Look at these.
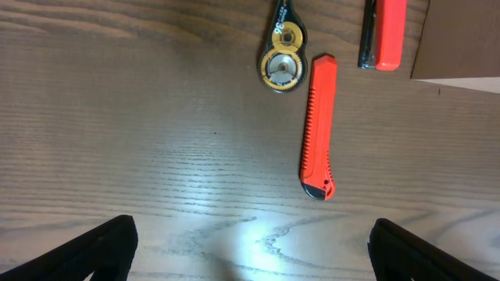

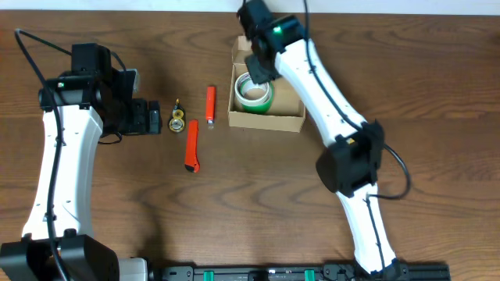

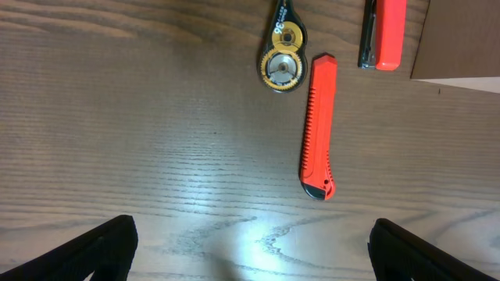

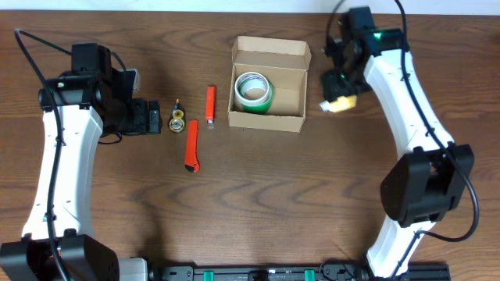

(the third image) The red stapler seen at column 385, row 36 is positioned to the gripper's right.
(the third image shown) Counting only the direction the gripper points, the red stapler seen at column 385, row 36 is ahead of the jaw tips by 164 mm.
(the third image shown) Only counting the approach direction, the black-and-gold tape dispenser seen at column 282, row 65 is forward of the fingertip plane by 177 mm.
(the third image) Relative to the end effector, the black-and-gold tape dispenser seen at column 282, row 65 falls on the right.
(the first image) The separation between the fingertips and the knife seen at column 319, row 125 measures 183 mm.
